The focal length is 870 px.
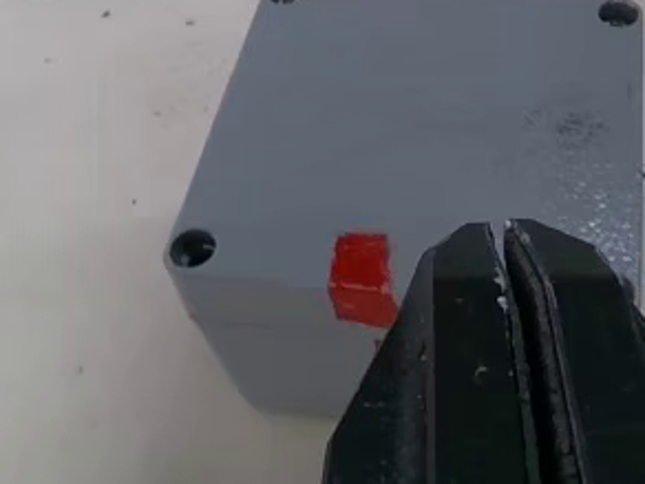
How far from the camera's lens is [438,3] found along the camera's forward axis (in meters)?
0.160

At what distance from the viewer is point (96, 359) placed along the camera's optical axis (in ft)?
0.642

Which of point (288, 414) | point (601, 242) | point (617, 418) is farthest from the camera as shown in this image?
point (288, 414)

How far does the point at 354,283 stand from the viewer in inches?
5.23

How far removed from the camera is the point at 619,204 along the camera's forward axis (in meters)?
0.130

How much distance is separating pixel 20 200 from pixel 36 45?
0.185 ft

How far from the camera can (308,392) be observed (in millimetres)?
168

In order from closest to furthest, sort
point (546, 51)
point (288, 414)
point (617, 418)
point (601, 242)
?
1. point (617, 418)
2. point (601, 242)
3. point (546, 51)
4. point (288, 414)

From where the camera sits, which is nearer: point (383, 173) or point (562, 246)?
point (562, 246)

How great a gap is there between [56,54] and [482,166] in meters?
0.157

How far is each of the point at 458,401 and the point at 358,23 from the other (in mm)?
112

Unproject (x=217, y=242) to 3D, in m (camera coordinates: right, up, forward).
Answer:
(-0.016, 0.000, 0.142)

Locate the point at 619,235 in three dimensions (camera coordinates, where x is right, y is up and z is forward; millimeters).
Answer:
(44, 1, 125)

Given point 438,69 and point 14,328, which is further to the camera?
point 14,328

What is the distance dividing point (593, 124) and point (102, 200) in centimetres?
12.7

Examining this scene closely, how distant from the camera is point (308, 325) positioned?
0.477 ft

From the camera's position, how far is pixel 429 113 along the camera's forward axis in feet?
0.490

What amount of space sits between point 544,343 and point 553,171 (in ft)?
0.241

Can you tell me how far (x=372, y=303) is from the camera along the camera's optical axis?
0.135 metres

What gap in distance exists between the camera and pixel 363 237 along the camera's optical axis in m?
0.138

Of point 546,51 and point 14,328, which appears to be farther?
point 14,328

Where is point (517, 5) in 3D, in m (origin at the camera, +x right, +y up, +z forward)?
(0.037, 0.045, 0.158)
